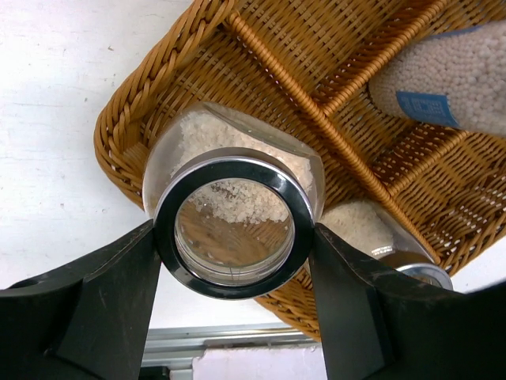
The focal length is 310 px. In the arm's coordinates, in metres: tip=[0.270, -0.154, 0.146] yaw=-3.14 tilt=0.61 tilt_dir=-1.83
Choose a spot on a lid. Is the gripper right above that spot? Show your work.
Lid: at (234, 225)
Going straight down, the gripper lands at: (235, 227)
Offset right in the image ≈ -0.001 m
Offset up in the image ≈ 0.002 m
Image right, in the arm's axes = (cos(yaw), sin(yaw)) = (cos(-3.14), sin(-3.14)) = (-1.000, -0.002)
Image up, in the arm's axes = (-sin(yaw), cos(yaw)) = (0.002, -1.000)
Move = offset right × image right + offset up × image up = -0.001 × (-1.000, -0.002) + 0.002 × (0.002, -1.000) = (0.001, -0.002) m
New position = tip + move = (0.270, -0.154) + (0.001, -0.002) = (0.271, -0.156) m
Length of the move = √(0.001² + (-0.002)²) = 0.002 m
Lined up (within 0.02 m)? 0.002 < 0.02, so yes
